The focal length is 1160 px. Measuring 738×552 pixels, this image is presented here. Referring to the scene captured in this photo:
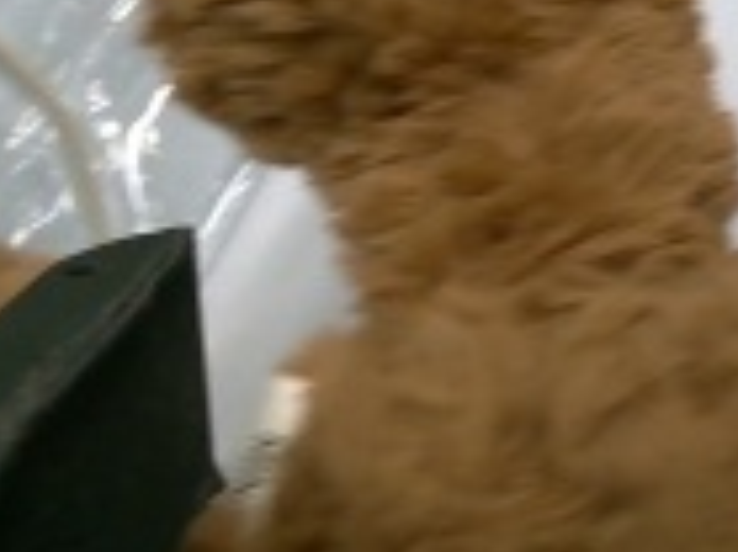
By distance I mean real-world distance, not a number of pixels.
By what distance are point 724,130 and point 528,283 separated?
0.043 metres

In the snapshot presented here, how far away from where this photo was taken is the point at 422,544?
133 mm

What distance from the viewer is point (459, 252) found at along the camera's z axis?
165 millimetres

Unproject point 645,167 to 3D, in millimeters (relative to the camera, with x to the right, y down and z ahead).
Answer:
(41, -16, 166)

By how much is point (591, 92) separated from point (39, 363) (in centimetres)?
10.9

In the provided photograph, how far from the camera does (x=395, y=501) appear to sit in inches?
5.40

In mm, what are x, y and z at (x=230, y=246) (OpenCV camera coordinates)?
(-38, -9, 337)

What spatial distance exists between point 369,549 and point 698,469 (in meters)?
0.039

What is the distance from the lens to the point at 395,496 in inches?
5.42

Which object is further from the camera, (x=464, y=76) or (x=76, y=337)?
(x=464, y=76)

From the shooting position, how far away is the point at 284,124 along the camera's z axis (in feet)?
0.618

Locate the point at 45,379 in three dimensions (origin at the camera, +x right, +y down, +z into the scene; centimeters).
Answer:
(-2.0, 0.7, 7.9)

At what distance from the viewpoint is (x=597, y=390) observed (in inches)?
5.49

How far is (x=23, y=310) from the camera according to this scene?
0.090 meters

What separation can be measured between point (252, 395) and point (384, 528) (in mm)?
172

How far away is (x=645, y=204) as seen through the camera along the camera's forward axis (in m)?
0.162

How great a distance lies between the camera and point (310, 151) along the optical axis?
0.617ft

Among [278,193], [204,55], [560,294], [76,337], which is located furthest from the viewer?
[278,193]

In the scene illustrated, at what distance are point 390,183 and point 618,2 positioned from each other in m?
0.046

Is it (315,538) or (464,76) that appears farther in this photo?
(464,76)

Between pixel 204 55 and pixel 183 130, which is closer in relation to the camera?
pixel 204 55

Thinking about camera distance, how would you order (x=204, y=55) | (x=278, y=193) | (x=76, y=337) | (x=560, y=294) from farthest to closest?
(x=278, y=193) > (x=204, y=55) > (x=560, y=294) > (x=76, y=337)

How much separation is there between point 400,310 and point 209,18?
56 mm
